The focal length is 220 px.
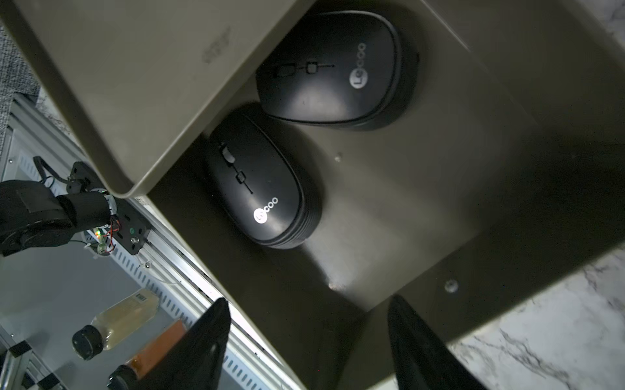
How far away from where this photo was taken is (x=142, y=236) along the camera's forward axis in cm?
35.1

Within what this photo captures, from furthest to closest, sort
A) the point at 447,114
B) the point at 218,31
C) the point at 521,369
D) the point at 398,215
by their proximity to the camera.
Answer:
the point at 521,369, the point at 398,215, the point at 447,114, the point at 218,31

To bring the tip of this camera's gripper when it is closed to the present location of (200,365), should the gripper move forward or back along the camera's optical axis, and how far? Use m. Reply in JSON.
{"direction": "back", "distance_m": 0.028}

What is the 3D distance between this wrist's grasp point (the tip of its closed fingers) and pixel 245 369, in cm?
35.0

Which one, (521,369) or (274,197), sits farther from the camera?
(521,369)

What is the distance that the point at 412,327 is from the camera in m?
0.075

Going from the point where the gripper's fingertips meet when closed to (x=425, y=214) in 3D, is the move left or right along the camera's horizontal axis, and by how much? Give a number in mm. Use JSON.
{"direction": "right", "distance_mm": 97}

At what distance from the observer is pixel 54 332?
0.454 metres

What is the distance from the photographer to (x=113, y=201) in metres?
0.345

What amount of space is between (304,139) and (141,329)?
1.472 ft

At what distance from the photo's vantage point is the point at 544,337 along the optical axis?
0.225 m

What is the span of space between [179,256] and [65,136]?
0.280 m

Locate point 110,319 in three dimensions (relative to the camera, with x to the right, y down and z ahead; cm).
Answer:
(-28.0, 17.6, 31.5)

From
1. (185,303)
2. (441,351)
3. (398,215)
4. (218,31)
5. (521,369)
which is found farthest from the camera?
(185,303)

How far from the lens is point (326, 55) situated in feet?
0.431

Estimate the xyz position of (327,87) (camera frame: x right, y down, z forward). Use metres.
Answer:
(0.014, -0.058, 0.134)

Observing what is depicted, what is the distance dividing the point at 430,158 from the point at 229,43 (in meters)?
0.150

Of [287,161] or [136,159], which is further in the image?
[287,161]

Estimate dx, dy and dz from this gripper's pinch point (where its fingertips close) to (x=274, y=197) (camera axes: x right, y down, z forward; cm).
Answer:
(-2.3, -4.5, 7.1)

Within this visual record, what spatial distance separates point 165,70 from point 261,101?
0.061 m

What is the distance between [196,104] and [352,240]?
155 mm

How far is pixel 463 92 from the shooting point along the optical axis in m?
0.150

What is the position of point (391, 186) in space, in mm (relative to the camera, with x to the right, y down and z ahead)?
(70, -2, 176)

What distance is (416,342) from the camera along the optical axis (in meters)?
0.070

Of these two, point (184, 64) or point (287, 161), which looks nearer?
point (184, 64)

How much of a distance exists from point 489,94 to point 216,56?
171 mm

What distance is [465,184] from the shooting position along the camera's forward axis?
0.533 ft
